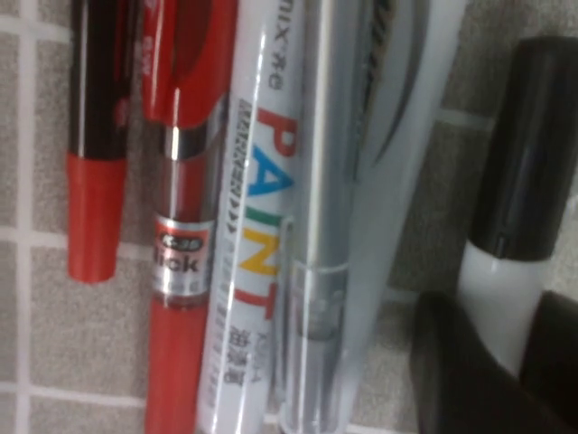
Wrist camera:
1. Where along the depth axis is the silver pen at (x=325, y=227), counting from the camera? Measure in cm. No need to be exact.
9 cm.
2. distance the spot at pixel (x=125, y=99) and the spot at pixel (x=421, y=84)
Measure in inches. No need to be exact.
2 in.
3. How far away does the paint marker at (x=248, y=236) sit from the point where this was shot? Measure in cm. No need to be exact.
10 cm.
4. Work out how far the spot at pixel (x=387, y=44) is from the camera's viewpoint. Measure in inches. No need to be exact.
3 in.
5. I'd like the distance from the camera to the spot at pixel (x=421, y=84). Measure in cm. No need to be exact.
9 cm.
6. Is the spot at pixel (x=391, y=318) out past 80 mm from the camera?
Yes.
